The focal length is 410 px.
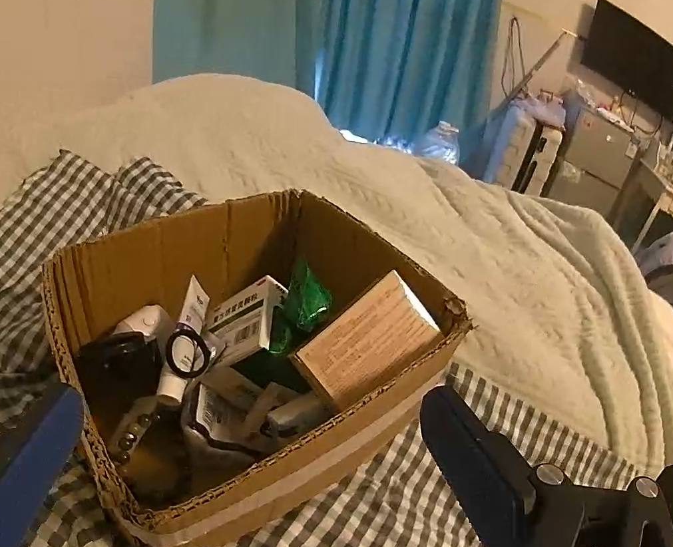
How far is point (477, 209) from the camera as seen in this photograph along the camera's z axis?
0.727 metres

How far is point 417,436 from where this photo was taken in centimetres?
38.4

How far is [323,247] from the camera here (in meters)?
0.409

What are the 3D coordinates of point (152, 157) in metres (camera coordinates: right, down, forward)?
(-0.268, -0.175, 0.547)

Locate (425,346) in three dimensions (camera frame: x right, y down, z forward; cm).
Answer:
(6.8, 5.4, 30.4)

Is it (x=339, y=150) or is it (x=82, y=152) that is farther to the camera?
(x=339, y=150)

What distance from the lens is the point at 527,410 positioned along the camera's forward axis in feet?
1.352

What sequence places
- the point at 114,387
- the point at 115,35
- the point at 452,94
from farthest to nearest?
1. the point at 452,94
2. the point at 115,35
3. the point at 114,387

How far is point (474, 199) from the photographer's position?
29.45 inches

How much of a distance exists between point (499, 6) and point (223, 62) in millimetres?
1540

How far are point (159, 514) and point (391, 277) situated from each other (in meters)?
0.228

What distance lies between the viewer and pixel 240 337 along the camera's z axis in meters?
0.298

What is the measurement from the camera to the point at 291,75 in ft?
5.490

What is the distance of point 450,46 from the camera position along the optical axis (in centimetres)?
196.2

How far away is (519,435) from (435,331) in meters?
0.209

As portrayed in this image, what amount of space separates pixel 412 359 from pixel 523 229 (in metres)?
0.531

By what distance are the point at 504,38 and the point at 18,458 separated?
2.428 m

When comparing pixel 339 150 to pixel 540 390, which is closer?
pixel 540 390

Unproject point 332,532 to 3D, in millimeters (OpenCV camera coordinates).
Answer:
(7, 200, 276)

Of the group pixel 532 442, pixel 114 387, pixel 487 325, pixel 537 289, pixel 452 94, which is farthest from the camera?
pixel 452 94

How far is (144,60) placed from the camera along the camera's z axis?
0.782 metres

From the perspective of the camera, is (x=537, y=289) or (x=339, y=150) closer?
(x=537, y=289)

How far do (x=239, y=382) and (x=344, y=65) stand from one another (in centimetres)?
232.5
